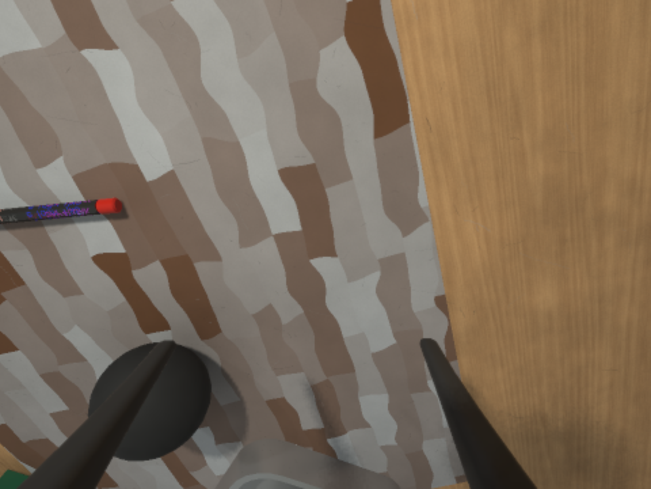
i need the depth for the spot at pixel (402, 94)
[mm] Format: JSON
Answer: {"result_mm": 172}
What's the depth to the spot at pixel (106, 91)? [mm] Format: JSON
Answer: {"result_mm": 175}
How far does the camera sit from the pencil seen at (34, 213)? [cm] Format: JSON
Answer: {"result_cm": 19.5}
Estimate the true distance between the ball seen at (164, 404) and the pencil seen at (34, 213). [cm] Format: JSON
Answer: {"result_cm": 12.7}
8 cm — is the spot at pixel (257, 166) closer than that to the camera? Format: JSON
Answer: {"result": false}
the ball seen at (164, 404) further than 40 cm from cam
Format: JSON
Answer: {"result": false}
